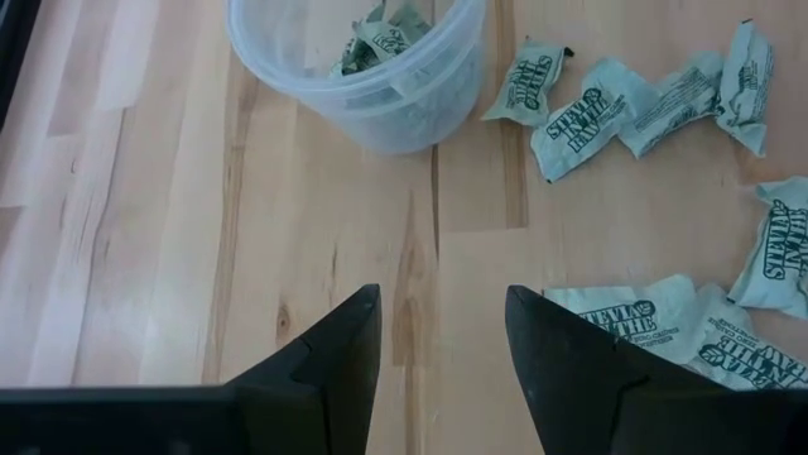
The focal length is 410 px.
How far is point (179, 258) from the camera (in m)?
0.244
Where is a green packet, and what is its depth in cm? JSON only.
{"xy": [770, 288], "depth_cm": 15.3}
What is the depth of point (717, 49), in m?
0.189
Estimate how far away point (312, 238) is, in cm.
22.3
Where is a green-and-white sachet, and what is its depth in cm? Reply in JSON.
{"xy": [750, 61], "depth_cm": 17.0}
